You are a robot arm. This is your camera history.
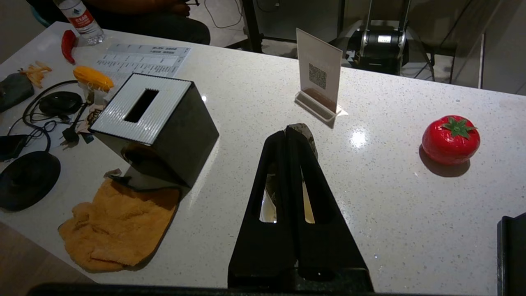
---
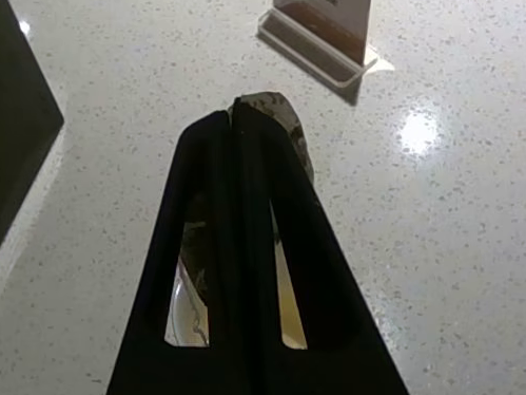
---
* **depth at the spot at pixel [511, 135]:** 514 mm
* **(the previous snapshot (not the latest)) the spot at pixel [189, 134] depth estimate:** 462 mm
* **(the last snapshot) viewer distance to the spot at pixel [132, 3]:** 606 mm
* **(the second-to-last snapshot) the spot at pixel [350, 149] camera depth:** 494 mm
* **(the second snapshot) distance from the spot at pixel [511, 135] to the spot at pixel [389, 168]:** 91 mm
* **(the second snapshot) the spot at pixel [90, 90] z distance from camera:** 562 mm
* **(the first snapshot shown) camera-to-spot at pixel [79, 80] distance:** 714 mm
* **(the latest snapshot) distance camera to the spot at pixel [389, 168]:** 507 mm
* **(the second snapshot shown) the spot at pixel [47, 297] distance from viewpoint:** 476 mm
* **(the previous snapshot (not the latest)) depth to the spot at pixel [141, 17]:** 1095 mm
